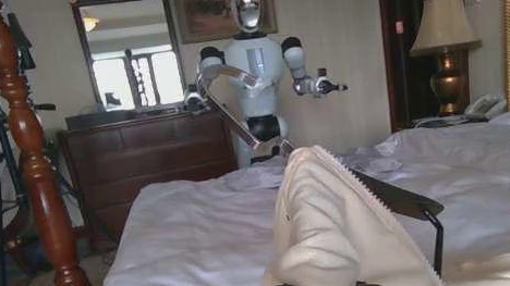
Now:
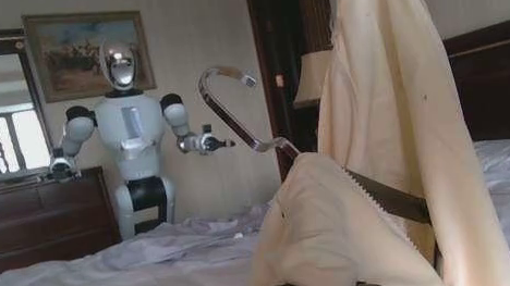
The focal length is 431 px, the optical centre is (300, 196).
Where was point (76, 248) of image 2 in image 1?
[200, 176]
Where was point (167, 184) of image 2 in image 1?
[282, 123]
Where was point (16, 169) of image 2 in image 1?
[154, 104]
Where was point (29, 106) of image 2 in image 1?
[169, 47]
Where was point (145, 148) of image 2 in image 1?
[265, 88]
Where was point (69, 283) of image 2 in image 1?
[197, 197]
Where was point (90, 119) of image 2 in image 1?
[220, 59]
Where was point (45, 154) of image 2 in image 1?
[179, 91]
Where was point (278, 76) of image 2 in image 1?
[398, 22]
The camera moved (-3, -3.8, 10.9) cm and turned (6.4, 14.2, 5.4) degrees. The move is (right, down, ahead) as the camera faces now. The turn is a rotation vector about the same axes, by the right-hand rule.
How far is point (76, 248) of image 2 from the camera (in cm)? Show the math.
Same point in image 1: (200, 176)
Lens distortion: small
Corrected for the turn = (200, 176) rotated by (-6.4, -14.2, -5.4) degrees = (78, 241)
Shift in y = 241 - 248 = -7 px, too small to triangulate
Depth by eye ≈ 283.9 cm
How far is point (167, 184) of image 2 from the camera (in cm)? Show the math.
Same point in image 1: (282, 123)
Lens distortion: small
Corrected for the turn = (282, 123) rotated by (-6.4, -14.2, -5.4) degrees = (168, 177)
Shift in y = 177 - 184 = -7 px, too small to triangulate
Depth by eye ≈ 211.7 cm
